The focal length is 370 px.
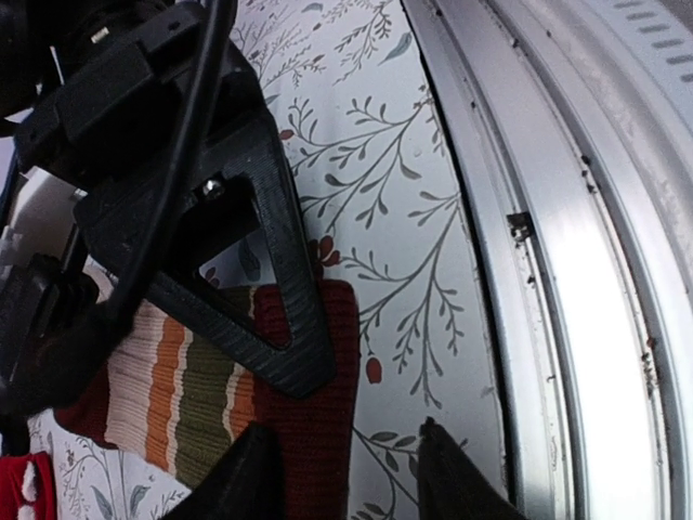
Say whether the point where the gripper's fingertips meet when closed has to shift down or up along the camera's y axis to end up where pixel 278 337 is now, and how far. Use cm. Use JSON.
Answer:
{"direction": "up", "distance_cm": 2.8}

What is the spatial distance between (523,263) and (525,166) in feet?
0.115

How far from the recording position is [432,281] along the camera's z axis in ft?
0.379

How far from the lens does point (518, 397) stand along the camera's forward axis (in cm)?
8.9

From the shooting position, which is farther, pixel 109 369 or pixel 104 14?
pixel 109 369

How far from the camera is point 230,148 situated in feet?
0.306

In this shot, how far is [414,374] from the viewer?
107 mm

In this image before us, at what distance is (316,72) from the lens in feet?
0.643

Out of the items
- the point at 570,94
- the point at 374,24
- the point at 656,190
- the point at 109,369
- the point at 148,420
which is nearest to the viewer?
the point at 656,190

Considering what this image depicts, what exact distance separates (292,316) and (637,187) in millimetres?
114

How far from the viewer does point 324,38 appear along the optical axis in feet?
0.689

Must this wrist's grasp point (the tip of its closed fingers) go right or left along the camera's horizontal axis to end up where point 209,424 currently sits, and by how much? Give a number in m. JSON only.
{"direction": "left", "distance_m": 0.051}

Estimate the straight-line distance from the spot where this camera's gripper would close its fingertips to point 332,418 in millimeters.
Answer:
10

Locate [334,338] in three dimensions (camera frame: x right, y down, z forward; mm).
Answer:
(-3, 25, 110)

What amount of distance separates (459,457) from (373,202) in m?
0.095

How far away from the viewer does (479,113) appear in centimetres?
13.3

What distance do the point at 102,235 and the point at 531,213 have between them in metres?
0.128

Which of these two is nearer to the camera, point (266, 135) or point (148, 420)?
point (266, 135)

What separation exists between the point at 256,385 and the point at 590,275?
10.5cm

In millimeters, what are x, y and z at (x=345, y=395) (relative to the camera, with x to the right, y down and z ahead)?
(1, 43, 108)

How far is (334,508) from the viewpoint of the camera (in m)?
0.093

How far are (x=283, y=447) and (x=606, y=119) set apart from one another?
0.496 feet

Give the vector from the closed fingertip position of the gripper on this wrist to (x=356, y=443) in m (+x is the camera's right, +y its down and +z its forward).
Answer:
(0.004, 0.008, 0.012)

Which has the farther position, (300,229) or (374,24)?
(374,24)

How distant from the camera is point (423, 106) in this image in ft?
0.480

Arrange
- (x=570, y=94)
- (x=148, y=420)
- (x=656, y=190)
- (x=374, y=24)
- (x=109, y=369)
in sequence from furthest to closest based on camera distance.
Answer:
1. (x=374, y=24)
2. (x=109, y=369)
3. (x=148, y=420)
4. (x=570, y=94)
5. (x=656, y=190)

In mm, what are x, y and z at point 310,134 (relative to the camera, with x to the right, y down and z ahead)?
(-16, -59, 174)
